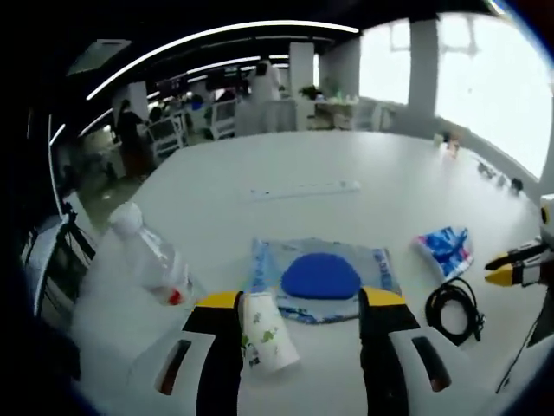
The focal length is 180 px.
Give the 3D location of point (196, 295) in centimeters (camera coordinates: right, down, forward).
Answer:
(-11.6, 9.7, 17.9)

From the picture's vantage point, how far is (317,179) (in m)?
0.482

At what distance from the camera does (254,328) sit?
148 millimetres

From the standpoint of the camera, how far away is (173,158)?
28.44 inches

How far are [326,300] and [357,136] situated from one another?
856 mm

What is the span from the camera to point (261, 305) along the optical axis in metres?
0.170

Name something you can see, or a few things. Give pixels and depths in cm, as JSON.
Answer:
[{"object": "bottle", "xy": [148, 258], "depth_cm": 12.2}, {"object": "pouch", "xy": [320, 279], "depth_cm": 24.2}]

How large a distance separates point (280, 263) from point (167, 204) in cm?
37.5

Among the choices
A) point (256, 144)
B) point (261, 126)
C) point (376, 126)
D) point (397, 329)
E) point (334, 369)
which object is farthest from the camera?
point (376, 126)

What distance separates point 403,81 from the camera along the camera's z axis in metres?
2.044

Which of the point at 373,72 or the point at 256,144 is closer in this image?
the point at 256,144

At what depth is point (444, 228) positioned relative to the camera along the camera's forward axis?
30.7 centimetres

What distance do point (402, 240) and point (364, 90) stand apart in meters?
4.124

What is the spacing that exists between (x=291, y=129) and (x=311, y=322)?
117.8 cm

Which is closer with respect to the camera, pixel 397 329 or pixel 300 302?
pixel 397 329

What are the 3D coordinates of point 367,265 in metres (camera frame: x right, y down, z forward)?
(0.109, 0.078, 0.254)

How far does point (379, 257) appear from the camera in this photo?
256 millimetres

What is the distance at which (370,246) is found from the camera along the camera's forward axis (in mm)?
300
